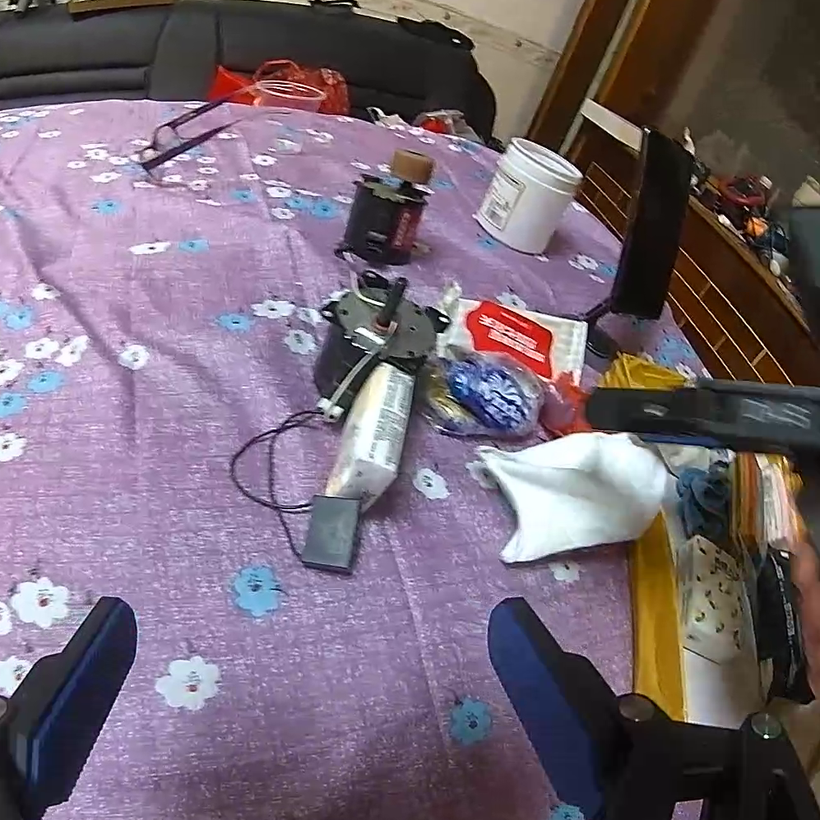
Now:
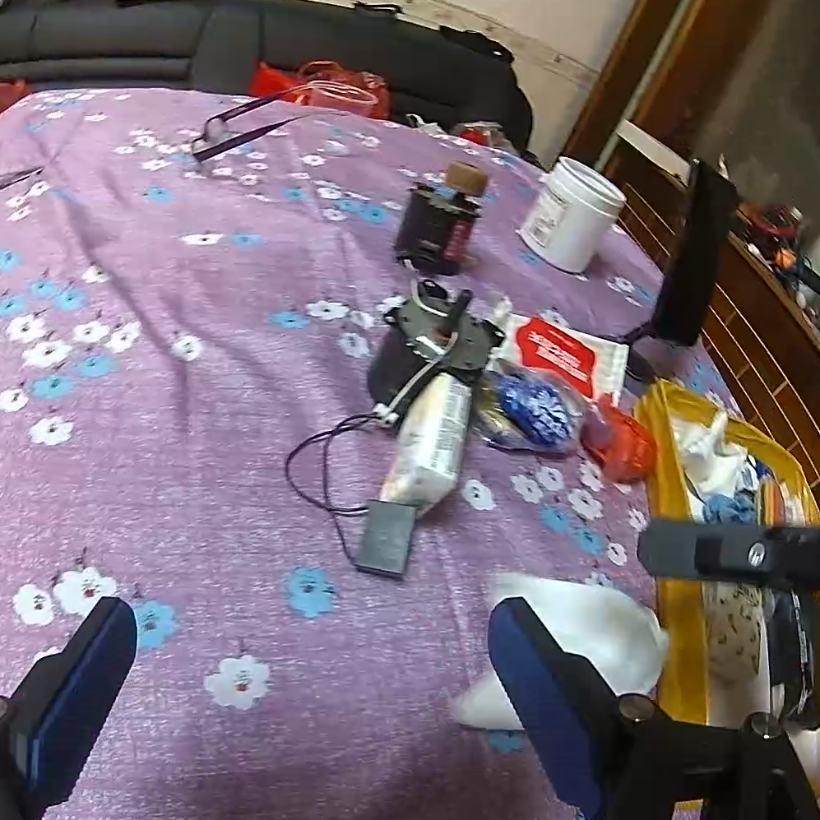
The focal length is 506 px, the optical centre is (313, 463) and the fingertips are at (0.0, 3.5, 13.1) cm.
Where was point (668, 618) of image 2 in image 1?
[639, 598]
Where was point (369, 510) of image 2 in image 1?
[315, 506]
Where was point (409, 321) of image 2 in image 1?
[347, 314]
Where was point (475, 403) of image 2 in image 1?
[421, 391]
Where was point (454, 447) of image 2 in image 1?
[394, 437]
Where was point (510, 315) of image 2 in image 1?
[459, 300]
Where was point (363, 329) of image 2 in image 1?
[310, 325]
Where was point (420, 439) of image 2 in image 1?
[360, 431]
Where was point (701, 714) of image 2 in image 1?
[680, 696]
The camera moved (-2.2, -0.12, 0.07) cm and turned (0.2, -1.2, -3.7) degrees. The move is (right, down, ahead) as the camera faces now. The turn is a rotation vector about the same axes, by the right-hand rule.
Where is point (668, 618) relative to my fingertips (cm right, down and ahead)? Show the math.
In image 1: (639, 598)
Lens distortion: too large to triangulate
Depth by eye: about 23.5 cm
Right of the camera: about 21.0 cm
Down from the camera: about 9.2 cm
Offset = (right, down, depth) - fingertips = (21.0, 9.2, 23.5) - (0.0, 3.5, 13.1) = (21.0, 5.7, 10.4) cm
Would the fingertips close on that exact spot? no
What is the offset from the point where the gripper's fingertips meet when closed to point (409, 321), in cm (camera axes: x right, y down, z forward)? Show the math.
In image 1: (347, 314)
Lens distortion: small
Without the rotation = (347, 314) rotated by (-0.2, 1.2, 3.7) degrees = (367, 318)
Disparity in x = 367 - 409 = -42 px
Pixels from centre = 367 - 313 = 54 px
Depth = (focal length * move right - pixels from centre * move ahead) / disparity = (506 * (-2.2) - 54 * 0.07) / (-42) = (-1113.2 - 3.78) / (-42) = -1116.98 / (-42) = 26.6 cm
Right of the camera: about 5.2 cm
Down from the camera: about -7.8 cm
Offset = (right, down, depth) - fingertips = (5.2, -7.8, 26.6) - (0.0, 3.5, 13.1) = (5.2, -11.3, 13.5) cm
Would the fingertips close on that exact spot? no
